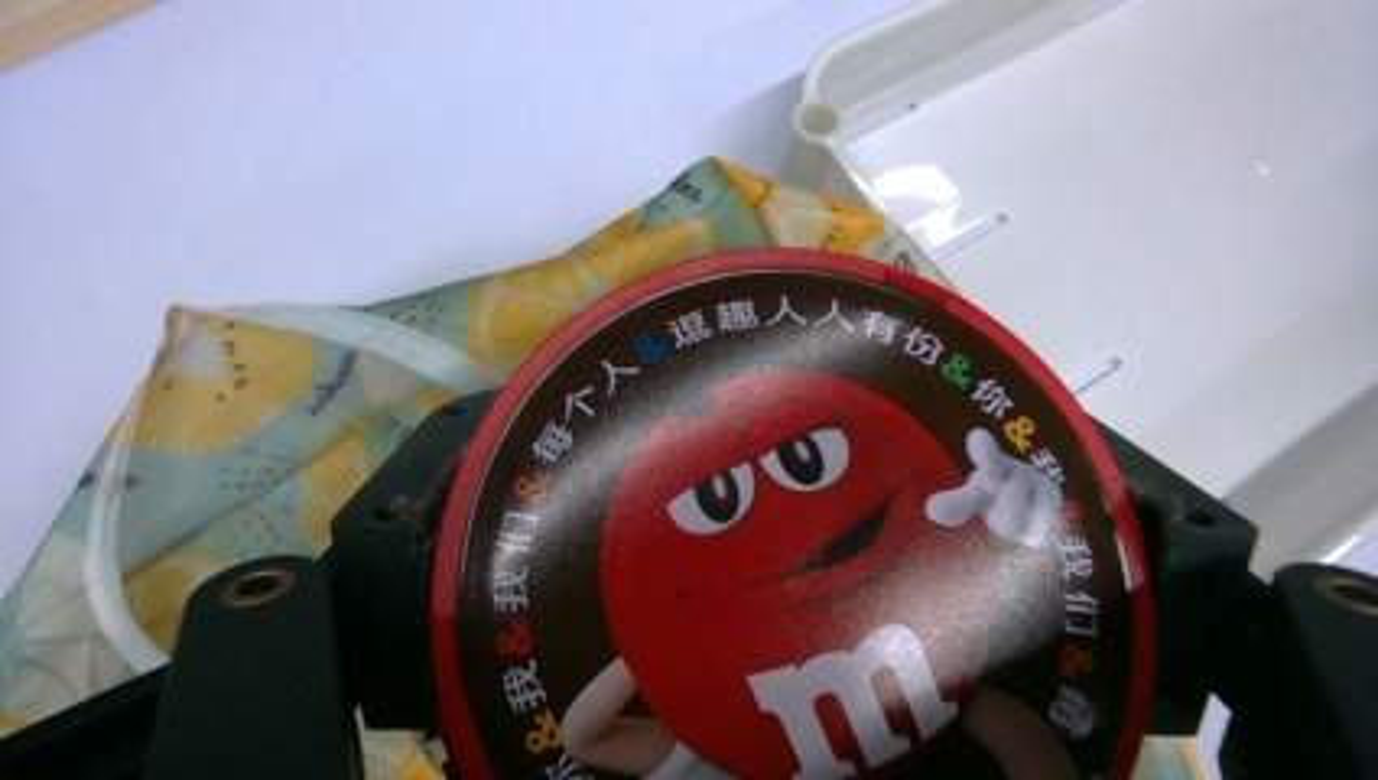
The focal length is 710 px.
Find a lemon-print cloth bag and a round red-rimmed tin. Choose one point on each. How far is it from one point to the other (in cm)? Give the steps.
Lemon-print cloth bag: at (284, 394), depth ≈ 16.3 cm
Round red-rimmed tin: at (716, 576), depth ≈ 6.8 cm
Gap across the image ≈ 9.8 cm
Depth gap = 16.3 - 6.8 = 9.5 cm
Total distance = √(gap across the image² + depth gap²) = √(9.8² + 9.5²) = 13.6 cm
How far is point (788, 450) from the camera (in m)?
0.070
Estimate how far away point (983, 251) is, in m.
0.252
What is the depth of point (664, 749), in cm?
6.5
